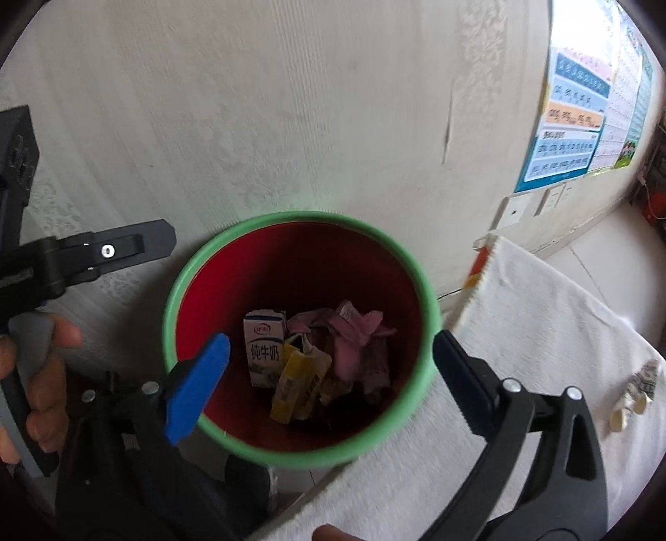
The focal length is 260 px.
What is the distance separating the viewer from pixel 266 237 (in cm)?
27.9

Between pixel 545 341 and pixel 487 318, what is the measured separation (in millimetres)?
73

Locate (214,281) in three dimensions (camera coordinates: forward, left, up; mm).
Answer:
(264, 130, -22)

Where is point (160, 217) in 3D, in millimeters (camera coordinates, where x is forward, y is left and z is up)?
(230, 184, 47)

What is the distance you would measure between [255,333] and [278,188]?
178mm

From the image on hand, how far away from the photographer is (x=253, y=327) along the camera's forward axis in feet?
0.990

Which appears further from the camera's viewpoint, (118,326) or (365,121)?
(118,326)

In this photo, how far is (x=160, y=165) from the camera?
0.620 ft

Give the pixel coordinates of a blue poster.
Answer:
[574,124]

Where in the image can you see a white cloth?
[541, 333]

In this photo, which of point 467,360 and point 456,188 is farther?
point 456,188

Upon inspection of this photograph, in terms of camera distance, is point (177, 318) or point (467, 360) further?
point (177, 318)

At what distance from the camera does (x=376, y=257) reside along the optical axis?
0.243 metres

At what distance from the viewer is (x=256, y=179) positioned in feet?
0.786

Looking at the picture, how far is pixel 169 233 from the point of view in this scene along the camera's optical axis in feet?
0.351

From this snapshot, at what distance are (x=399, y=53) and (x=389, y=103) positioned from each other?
2.16 inches

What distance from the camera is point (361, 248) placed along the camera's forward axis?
0.837 ft

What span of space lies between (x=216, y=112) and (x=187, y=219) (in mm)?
122

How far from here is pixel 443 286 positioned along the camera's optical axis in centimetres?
56.4

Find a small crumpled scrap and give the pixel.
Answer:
[634, 391]
